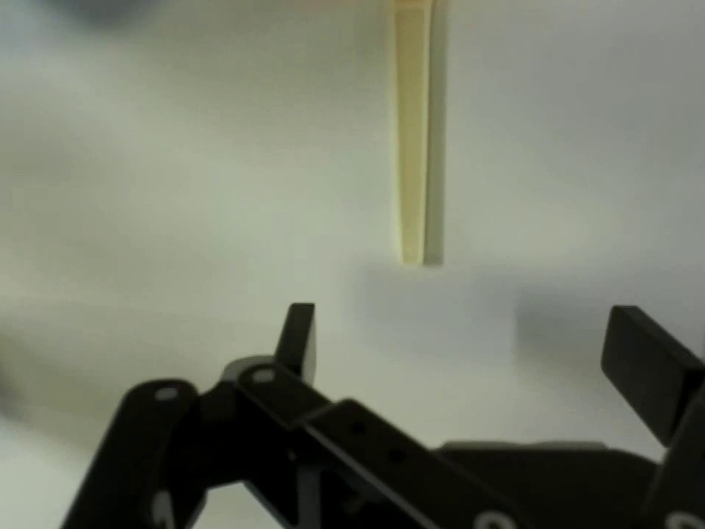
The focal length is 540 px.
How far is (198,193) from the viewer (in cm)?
20.7

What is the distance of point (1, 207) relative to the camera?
9.08 inches

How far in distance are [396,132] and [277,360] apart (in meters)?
0.093

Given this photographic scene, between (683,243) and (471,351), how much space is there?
8.2cm

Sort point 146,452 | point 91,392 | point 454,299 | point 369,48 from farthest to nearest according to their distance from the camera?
point 91,392 > point 454,299 > point 369,48 > point 146,452

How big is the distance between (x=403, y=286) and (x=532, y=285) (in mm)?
47

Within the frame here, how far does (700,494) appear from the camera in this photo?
0.243 ft

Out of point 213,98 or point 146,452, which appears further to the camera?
point 213,98

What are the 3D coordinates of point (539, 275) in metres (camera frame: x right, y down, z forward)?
(0.067, 0.004, 0.193)

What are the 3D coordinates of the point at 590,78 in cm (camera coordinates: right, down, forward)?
(7.2, -5.6, 16.2)

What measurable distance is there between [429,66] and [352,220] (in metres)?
0.059

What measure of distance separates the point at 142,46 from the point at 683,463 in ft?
0.634

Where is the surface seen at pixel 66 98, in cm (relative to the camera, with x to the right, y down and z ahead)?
(-10.6, -6.2, 20.2)

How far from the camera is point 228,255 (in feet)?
0.711

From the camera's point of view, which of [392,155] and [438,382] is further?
[438,382]

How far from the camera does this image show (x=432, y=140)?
0.591 ft

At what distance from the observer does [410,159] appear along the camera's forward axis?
184 mm

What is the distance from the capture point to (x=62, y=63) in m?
0.196

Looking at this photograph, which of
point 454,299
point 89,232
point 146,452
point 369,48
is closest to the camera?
point 146,452

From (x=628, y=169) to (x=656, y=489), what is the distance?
0.123 meters

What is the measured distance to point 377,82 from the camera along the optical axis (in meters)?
0.176

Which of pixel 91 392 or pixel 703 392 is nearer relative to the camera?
pixel 703 392

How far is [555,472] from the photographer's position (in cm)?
9.0
